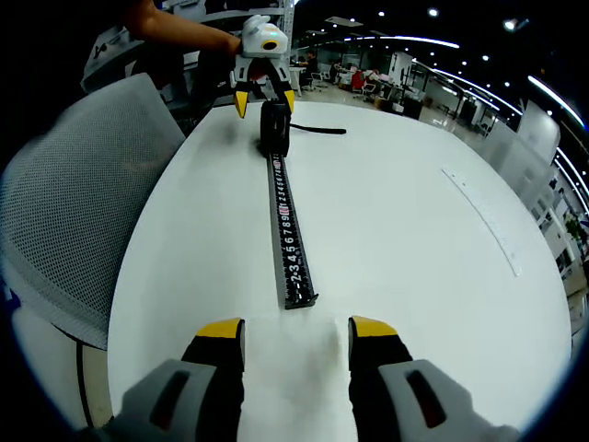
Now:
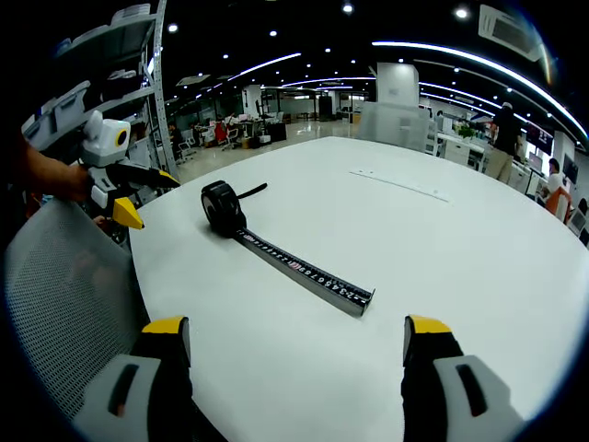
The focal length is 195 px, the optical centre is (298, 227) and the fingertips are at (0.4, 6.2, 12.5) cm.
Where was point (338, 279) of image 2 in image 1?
[303, 253]
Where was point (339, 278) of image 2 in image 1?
[304, 253]
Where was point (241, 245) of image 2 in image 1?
[266, 168]
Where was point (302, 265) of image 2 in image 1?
[290, 214]
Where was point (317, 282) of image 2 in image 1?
[283, 240]
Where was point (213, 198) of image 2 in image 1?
[268, 112]
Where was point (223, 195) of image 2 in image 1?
[280, 114]
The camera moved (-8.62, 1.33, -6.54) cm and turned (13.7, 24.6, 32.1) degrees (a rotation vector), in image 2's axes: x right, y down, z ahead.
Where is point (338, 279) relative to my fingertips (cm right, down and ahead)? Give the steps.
Same point in image 1: (303, 253)
Lens distortion: small
Corrected for the turn = (303, 253) rotated by (-13.7, -24.6, -32.1) degrees = (247, 322)
Parallax in x = 247 − 338 = -91 px
Pixels from centre = 247 − 298 = -51 px
Depth = (focal length × move right − pixels from centre × move ahead) / parallax = (195 × (-8.62) − (-51) × (-6.54)) / (-91) = (-1680.9 − 333.54) / (-91) = -2014.44 / (-91) = 22.1 cm
Right of the camera ≈ 4.7 cm
Down from the camera ≈ 6.1 cm
Offset = (right, down, depth) − fingertips = (4.7, 6.1, 22.1) − (0.4, 6.2, 12.5) = (4.3, -0.1, 9.6) cm
If I closed now, would that point be between the fingertips? no
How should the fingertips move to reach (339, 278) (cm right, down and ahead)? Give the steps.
Same point in image 1: (304, 253)
Lens distortion: small
Corrected for the turn = (304, 253) rotated by (-13.7, -24.6, -32.1) degrees = (248, 321)
Parallax in x = 248 − 339 = -91 px
Pixels from centre = 248 − 298 = -50 px
Depth = (focal length × move right − pixels from centre × move ahead) / parallax = (195 × (-8.62) − (-50) × (-6.54)) / (-91) = (-1680.9 − 327) / (-91) = -2007.9 / (-91) = 22.1 cm
Right of the camera ≈ 4.8 cm
Down from the camera ≈ 6.0 cm
Offset = (right, down, depth) − fingertips = (4.8, 6.0, 22.1) − (0.4, 6.2, 12.5) = (4.4, -0.2, 9.6) cm
If I closed now, would that point be between the fingertips? no
